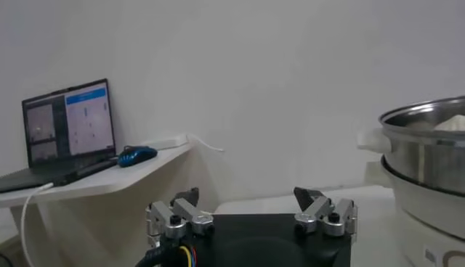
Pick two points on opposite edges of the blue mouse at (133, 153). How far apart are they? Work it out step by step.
Physical span ~ 7.3 cm
Edge pixels: (118, 159), (150, 147)
Span in the image = sqrt((150 - 118)**2 + (159 - 147)**2) = 34 px
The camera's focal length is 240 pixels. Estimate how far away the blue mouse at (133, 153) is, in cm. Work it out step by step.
Distance = focal length * physical span / span in the image = 240 * 7.3 / 34 = 51.5 cm
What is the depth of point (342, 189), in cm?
65.6
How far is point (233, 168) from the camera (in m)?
0.718
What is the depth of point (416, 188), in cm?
29.0
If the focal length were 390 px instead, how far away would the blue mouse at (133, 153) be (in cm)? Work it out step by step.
Distance = focal length * physical span / span in the image = 390 * 7.3 / 34 = 83.7 cm
